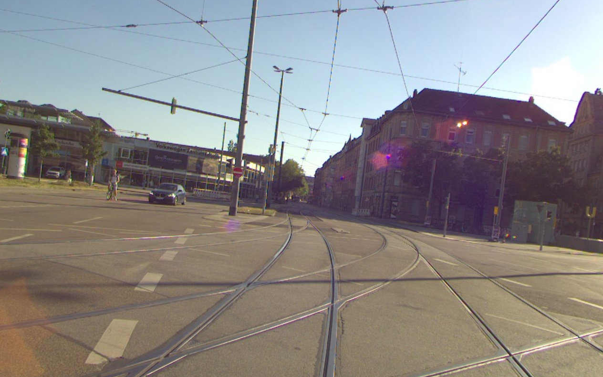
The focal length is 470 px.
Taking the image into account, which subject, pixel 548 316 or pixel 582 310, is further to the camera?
pixel 582 310

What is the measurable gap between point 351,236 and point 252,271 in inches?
559

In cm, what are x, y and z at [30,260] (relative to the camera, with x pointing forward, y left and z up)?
(728, 428, -109)

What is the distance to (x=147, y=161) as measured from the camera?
72.2 m

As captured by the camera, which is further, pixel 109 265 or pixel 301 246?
pixel 301 246

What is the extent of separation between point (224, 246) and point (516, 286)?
24.4ft

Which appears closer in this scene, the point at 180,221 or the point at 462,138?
the point at 180,221

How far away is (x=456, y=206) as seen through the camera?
68.2 metres

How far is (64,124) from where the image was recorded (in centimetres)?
6384

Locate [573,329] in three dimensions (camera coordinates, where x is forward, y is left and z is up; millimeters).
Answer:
(7487, -4281, -2134)

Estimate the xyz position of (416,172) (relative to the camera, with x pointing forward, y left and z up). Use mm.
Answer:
(58505, -14104, 1787)

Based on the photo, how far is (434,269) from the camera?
13.4 metres

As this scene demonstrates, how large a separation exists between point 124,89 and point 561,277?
23.2m

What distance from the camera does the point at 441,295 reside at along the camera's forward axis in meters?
8.99

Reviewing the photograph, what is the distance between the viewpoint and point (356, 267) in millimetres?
11532

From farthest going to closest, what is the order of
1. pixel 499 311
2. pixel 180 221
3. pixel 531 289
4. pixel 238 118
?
pixel 238 118
pixel 180 221
pixel 531 289
pixel 499 311

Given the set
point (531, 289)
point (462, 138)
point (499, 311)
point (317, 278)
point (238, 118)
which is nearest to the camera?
point (499, 311)

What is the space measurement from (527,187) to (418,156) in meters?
14.2

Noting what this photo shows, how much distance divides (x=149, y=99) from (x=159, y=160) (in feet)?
158

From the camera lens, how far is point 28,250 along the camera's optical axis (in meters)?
8.04

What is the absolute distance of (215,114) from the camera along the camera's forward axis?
26.9 metres

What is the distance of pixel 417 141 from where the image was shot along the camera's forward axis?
6802 centimetres

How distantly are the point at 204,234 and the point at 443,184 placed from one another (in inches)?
2298
